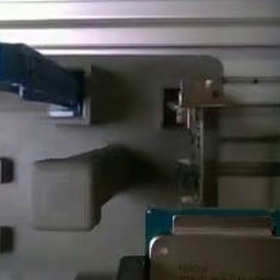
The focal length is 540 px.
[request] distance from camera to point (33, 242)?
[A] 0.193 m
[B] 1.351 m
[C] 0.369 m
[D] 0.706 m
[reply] [C] 0.369 m
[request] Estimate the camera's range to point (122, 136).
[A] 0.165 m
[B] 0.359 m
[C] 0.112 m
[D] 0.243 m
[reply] [B] 0.359 m
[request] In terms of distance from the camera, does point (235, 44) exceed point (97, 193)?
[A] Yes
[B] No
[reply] [A] Yes
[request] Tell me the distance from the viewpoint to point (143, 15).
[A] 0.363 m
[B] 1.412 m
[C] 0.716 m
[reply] [A] 0.363 m
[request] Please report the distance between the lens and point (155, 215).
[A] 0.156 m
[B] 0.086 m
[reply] [A] 0.156 m
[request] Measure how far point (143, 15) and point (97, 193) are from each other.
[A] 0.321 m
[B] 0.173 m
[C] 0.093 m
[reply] [B] 0.173 m
